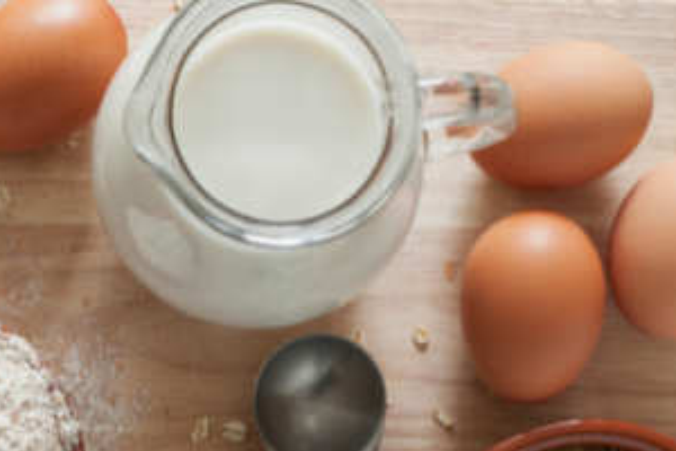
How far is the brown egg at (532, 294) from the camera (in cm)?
66.7
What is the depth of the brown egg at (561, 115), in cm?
66.9
